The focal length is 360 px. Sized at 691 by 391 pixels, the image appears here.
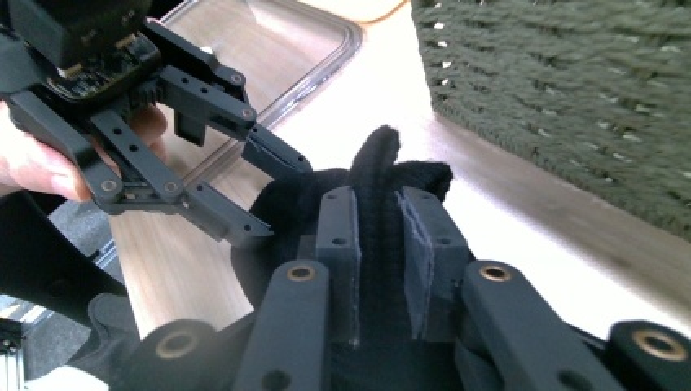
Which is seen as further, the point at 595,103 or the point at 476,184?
the point at 476,184

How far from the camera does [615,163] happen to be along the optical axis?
12.3cm

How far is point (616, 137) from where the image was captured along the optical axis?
0.116m

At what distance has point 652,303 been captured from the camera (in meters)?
0.117

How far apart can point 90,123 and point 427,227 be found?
150 mm

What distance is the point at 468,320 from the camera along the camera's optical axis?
0.223 ft

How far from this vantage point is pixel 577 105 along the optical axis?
120 mm

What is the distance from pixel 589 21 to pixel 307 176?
120 mm

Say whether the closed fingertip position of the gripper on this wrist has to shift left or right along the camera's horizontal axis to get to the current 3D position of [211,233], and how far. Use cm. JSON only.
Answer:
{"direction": "left", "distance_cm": 7.0}

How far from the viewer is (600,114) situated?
0.115 m

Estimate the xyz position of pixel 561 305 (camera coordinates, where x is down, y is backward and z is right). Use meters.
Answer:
(0.040, -0.127, 0.078)

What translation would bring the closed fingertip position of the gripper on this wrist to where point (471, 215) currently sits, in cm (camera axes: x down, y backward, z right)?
(0.3, -4.5, 4.8)

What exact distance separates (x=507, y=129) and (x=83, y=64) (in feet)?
0.612

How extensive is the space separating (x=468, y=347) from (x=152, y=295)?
192 millimetres

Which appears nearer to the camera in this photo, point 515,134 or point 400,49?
point 515,134

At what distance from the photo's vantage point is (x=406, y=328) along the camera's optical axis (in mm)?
92

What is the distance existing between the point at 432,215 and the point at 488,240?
7.5cm

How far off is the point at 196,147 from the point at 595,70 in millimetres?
246

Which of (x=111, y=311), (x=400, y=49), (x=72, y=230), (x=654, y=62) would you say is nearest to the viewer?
(x=654, y=62)

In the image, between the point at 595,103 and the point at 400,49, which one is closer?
the point at 595,103

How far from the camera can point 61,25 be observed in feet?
0.409

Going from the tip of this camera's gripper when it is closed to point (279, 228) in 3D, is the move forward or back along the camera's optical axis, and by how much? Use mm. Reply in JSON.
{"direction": "forward", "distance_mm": 48}

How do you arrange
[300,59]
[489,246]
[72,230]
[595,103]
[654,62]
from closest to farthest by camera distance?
[654,62], [595,103], [489,246], [300,59], [72,230]

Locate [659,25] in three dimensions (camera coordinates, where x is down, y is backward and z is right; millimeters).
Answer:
(-41, -86, 77)

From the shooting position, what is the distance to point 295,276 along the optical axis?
6.7 cm

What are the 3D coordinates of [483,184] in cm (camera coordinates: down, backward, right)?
(-0.4, -16.3, 6.4)

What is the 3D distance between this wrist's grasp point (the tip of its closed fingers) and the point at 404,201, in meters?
0.016
